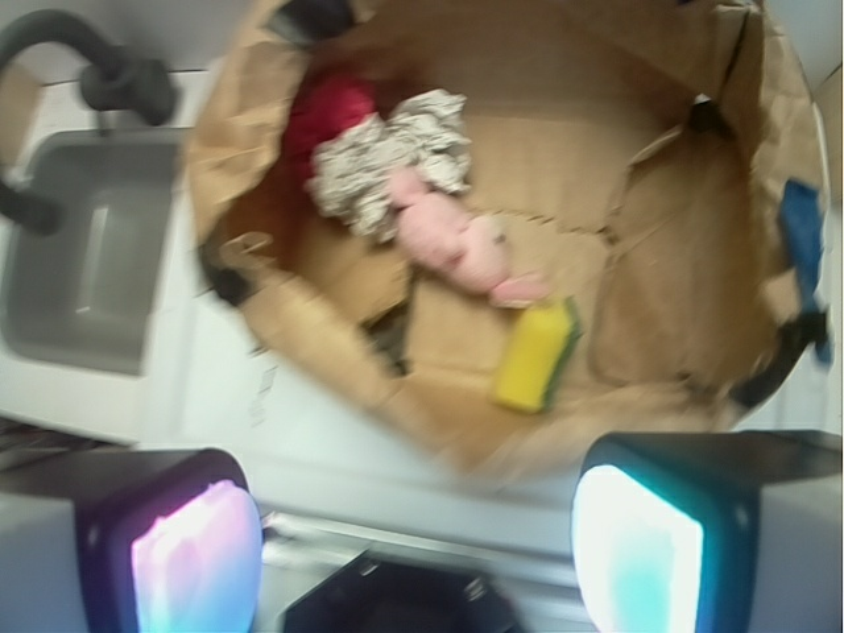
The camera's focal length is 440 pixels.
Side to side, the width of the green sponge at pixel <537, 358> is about 2.8 cm.
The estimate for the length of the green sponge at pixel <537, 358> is 5.9 cm.
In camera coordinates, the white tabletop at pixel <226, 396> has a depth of 27.4 cm.
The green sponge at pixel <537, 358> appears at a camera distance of 20.9 cm.
